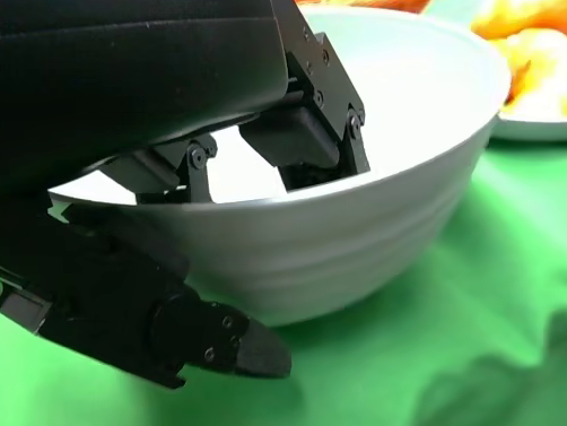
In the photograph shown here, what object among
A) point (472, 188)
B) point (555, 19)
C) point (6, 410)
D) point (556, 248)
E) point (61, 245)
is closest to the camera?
point (61, 245)

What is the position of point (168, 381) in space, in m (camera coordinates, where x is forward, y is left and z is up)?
(0.107, 0.028, -0.041)

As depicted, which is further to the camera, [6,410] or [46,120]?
[6,410]

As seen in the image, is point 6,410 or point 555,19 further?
point 555,19

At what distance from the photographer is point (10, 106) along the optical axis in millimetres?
63

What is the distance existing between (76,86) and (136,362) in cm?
6.2

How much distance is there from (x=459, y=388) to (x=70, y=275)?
144mm

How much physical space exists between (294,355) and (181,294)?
8.6 cm

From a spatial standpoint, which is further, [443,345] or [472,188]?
[472,188]

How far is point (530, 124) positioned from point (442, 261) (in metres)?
0.126

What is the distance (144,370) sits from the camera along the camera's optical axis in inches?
4.01

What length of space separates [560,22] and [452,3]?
32.2cm

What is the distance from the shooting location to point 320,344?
7.25 inches

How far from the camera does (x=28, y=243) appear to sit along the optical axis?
0.276 ft

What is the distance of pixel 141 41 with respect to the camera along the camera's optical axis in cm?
7.5

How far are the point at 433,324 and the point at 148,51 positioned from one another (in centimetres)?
15.9

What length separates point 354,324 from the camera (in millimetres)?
189

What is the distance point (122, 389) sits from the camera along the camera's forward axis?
175 mm

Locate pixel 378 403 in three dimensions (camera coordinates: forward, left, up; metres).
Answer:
(0.160, -0.035, -0.070)

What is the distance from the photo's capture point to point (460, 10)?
583mm

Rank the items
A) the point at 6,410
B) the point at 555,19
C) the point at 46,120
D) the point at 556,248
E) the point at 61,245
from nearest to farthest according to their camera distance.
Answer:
the point at 46,120 → the point at 61,245 → the point at 6,410 → the point at 556,248 → the point at 555,19

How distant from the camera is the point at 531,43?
332 millimetres

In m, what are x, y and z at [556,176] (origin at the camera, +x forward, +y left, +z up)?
(0.261, -0.164, 0.022)
